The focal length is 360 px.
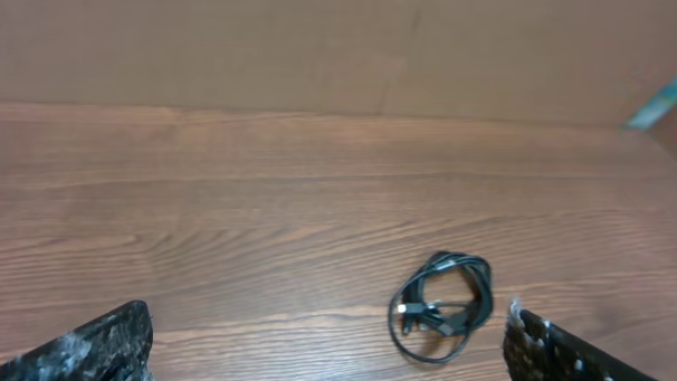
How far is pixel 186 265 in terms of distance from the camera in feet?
1.37

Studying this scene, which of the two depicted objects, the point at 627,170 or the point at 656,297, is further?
the point at 627,170

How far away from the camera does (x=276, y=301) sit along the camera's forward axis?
0.41 metres

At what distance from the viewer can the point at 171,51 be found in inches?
20.88

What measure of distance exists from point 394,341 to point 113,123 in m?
0.50

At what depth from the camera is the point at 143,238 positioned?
1.401 feet

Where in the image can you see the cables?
(430, 317)

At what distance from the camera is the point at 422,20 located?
588 millimetres

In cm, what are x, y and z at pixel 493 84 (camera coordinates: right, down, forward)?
(30.7, -21.0, 72.5)

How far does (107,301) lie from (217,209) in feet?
0.53

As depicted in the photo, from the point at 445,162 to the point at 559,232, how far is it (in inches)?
8.57

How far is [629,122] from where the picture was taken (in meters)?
0.93

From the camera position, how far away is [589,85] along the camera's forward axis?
78.9 centimetres

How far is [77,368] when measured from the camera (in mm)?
67

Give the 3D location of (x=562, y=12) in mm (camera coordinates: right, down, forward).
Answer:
(390, -310, 637)

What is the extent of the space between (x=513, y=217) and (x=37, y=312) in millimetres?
641

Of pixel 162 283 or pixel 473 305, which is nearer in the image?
pixel 162 283

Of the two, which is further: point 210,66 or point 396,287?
point 210,66
